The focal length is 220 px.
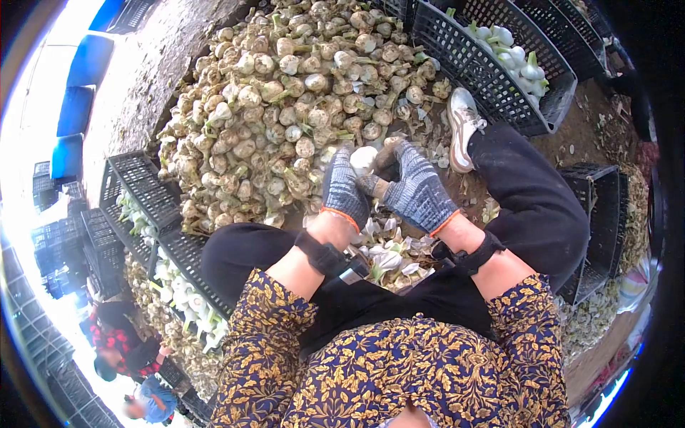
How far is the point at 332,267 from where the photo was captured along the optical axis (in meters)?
0.269

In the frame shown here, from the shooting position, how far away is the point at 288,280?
0.840 feet

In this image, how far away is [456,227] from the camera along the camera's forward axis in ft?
0.723

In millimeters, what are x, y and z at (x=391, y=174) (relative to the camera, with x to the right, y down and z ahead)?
(83, -54, 290)

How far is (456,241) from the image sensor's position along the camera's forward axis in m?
0.225

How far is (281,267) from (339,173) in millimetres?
138

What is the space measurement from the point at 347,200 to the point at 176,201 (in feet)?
2.700

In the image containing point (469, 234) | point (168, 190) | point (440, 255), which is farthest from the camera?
point (168, 190)

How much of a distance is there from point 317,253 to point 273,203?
1.377ft

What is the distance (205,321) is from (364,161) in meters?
0.759

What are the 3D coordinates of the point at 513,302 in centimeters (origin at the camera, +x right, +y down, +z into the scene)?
(21.9, 10.7, 17.8)

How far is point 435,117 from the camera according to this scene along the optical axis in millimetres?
538

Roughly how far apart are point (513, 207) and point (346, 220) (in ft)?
0.917

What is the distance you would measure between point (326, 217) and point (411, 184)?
10.8cm

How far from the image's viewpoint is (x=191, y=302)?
22.79 inches

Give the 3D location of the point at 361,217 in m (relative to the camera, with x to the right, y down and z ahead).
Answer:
(0.039, 0.005, 0.277)

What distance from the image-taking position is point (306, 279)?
0.259 metres

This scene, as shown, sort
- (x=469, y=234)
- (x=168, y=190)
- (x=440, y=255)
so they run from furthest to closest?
(x=168, y=190) → (x=440, y=255) → (x=469, y=234)

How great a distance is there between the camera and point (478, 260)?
213 mm

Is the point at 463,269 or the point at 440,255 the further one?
the point at 440,255

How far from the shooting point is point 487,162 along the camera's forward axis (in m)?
0.361

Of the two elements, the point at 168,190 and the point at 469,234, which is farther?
the point at 168,190
